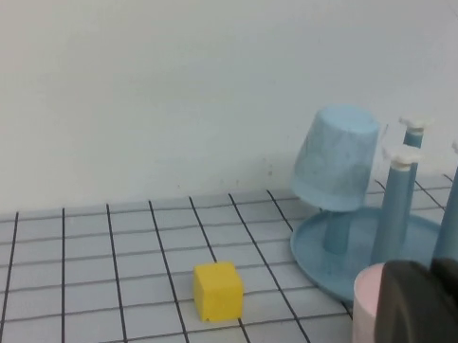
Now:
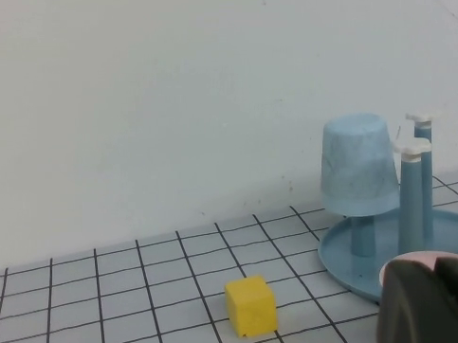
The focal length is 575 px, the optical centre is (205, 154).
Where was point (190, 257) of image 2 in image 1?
[160, 230]
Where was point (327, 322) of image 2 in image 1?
[291, 316]
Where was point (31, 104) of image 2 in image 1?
[16, 51]
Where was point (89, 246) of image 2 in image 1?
[58, 205]
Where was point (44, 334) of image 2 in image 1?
[2, 293]
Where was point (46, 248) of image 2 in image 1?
[14, 203]
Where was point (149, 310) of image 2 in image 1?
[113, 280]
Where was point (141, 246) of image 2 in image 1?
[112, 212]
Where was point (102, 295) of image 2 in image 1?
[67, 258]
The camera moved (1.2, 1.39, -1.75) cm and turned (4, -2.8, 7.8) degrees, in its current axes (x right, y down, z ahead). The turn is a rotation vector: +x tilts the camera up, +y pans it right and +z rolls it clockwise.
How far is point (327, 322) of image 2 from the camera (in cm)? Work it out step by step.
Match in image 1: (291, 316)
Lens distortion: small
With the camera's turn undone = (291, 316) rotated by (-4, 2.8, -7.8) degrees = (347, 346)
Disparity in y = 346 - 322 = 24 px
Pixels from centre = 346 - 154 = 192 px
Depth = (focal length * move down - pixels from centre * move ahead) / disparity = (575 * 1.39 - 192 * (-1.75)) / 24 = (799.25 - (-336)) / 24 = 1135.25 / 24 = 47.3 cm
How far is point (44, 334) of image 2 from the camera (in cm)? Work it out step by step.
Match in image 1: (2, 293)
Lens distortion: small
With the camera's turn undone = (2, 293) rotated by (-4, 2.8, -7.8) degrees = (53, 358)
Disparity in y = 358 - 334 = 24 px
Pixels from centre = 358 - 154 = 204 px
Depth = (focal length * move down - pixels from centre * move ahead) / disparity = (575 * 1.39 - 204 * (-1.75)) / 24 = (799.25 - (-357)) / 24 = 1156.25 / 24 = 48.2 cm
